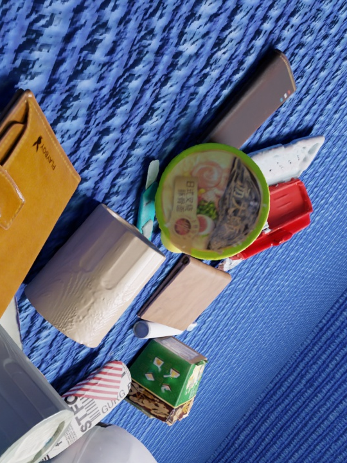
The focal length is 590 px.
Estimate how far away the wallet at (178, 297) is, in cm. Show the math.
Edge pixels: (138, 315), (230, 276)
True size across the line of sight ≈ 14.2 cm
Size in the image = √((230 − 138)² + (315 − 276)²) = 100 px
Depth = focal length × true size / size in the image = 590 × 14.2 / 100 = 83.8 cm
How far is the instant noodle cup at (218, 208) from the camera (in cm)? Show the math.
Edge pixels: (212, 142), (212, 260)
True size across the line of sight ≈ 12.4 cm
Size in the image = 260 − 142 = 118 px
Depth = focal length × true size / size in the image = 590 × 12.4 / 118 = 62.0 cm
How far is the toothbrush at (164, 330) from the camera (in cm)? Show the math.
Edge pixels: (133, 326), (194, 328)
True size across the line of sight ≈ 9.6 cm
Size in the image = √((194 − 133)² + (328 − 326)²) = 61 px
Depth = focal length × true size / size in the image = 590 × 9.6 / 61 = 92.9 cm
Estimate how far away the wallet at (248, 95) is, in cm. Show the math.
Edge pixels: (282, 51), (202, 142)
True size across the line of sight ≈ 12.8 cm
Size in the image = √((282 − 202)² + (142 − 51)²) = 121 px
Depth = focal length × true size / size in the image = 590 × 12.8 / 121 = 62.4 cm
